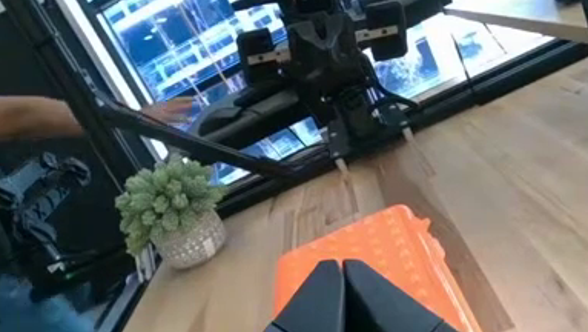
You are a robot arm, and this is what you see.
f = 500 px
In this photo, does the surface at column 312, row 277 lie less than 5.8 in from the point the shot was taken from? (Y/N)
Y
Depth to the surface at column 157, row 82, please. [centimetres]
Around 350.5 cm.
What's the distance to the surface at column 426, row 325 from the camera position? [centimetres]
7.2 cm from the camera.
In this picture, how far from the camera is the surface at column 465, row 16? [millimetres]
578 mm, roughly.
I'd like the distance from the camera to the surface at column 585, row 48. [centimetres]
The camera is 68.4 cm from the surface at column 585, row 48.
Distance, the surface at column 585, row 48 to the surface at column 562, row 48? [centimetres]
approx 2.9 cm
